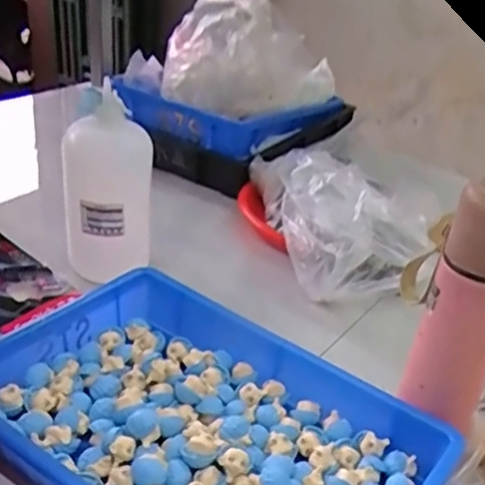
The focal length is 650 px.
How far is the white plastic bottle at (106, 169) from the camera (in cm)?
71.4
